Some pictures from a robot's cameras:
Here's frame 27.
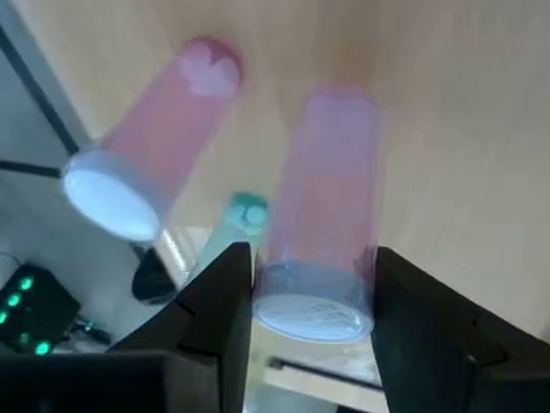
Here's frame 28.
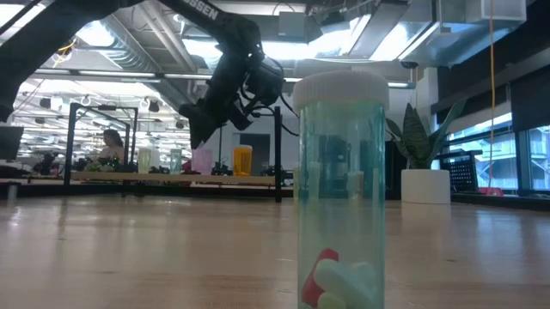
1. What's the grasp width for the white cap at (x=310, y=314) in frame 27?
2.2 cm.
